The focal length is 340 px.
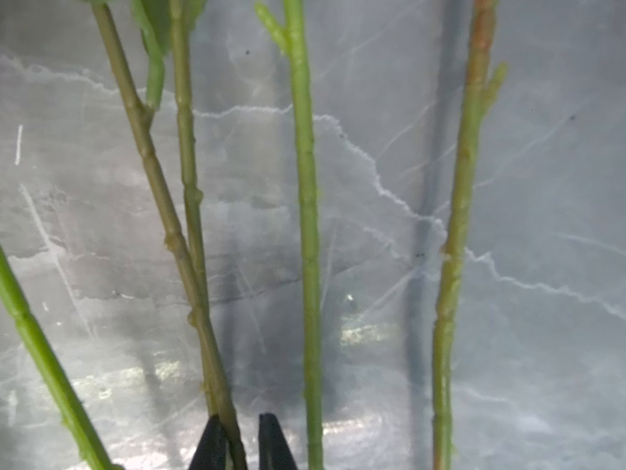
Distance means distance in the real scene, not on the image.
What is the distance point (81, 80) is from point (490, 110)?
0.124m

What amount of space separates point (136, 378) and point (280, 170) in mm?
79

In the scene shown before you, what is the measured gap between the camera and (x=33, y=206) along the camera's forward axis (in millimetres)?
93

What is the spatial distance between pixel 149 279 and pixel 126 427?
0.048 metres

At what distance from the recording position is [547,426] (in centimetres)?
12.4

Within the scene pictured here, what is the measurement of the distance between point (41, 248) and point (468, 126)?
13.7cm

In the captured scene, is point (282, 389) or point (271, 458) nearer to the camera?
point (271, 458)

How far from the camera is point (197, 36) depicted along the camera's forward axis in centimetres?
9.8

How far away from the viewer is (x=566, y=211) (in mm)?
120

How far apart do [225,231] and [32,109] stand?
71 millimetres

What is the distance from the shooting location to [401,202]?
0.111 m

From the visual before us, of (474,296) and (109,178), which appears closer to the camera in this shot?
(109,178)

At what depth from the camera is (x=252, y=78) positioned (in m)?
0.101

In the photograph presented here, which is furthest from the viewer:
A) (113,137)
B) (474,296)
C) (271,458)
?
(474,296)

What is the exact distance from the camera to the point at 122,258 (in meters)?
0.099

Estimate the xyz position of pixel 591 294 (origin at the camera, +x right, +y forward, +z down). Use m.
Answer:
(0.082, 0.123, 0.017)

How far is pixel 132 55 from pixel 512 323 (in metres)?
0.141

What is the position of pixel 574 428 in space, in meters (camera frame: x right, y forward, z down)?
(0.079, 0.125, 0.057)

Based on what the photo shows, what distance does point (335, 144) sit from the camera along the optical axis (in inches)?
4.20

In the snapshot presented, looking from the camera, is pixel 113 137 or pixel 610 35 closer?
pixel 113 137

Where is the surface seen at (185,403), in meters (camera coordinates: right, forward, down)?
(-0.042, 0.105, 0.052)

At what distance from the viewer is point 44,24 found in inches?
3.54

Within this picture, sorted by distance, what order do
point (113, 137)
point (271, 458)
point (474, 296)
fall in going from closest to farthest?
point (271, 458) → point (113, 137) → point (474, 296)
